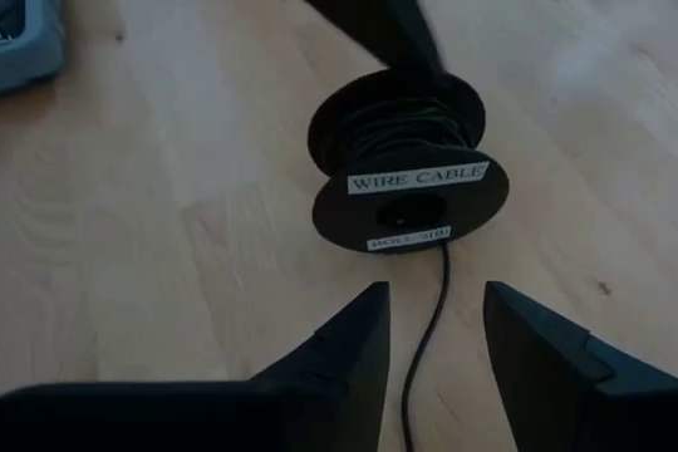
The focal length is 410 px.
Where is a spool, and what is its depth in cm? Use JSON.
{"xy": [414, 190], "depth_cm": 13.0}
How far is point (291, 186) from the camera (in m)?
0.192
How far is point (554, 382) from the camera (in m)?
0.068
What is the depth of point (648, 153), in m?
0.200
